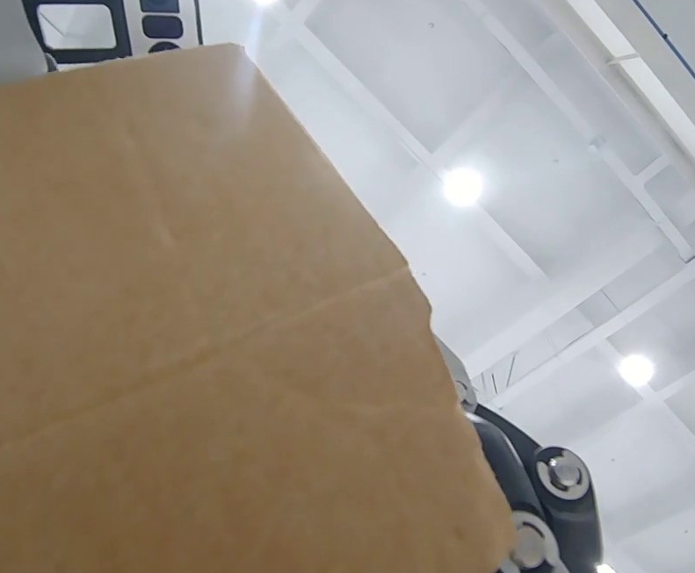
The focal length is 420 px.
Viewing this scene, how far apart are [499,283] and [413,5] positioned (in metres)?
4.259

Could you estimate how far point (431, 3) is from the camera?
5.496 m

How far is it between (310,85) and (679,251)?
5.804 m

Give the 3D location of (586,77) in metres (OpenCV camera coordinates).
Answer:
(3.158, -2.760, 5.215)

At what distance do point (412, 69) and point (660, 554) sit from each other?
29.302 feet

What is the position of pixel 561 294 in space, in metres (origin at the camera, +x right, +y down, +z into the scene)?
(3.159, 0.120, 6.087)

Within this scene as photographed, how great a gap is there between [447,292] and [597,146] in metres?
3.009

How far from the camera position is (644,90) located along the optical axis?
427.8 centimetres

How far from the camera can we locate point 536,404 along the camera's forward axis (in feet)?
21.958

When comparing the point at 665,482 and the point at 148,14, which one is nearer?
the point at 148,14

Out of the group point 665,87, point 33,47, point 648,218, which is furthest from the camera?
point 648,218

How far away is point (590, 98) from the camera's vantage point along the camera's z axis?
5.279 meters

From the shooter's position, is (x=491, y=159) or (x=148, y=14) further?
(x=491, y=159)

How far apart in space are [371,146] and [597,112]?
3191mm

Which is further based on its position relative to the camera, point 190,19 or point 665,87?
point 665,87

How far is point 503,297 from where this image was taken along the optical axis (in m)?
6.548

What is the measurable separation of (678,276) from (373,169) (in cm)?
457.6

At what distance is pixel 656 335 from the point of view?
18.928ft

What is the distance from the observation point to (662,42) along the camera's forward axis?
3.741 metres

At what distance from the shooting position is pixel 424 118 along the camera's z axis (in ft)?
19.928

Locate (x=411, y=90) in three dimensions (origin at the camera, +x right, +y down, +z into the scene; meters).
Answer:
(0.944, -2.884, 5.998)

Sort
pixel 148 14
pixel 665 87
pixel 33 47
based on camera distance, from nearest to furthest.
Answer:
1. pixel 33 47
2. pixel 148 14
3. pixel 665 87

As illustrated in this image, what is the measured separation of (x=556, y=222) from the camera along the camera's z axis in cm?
593.6
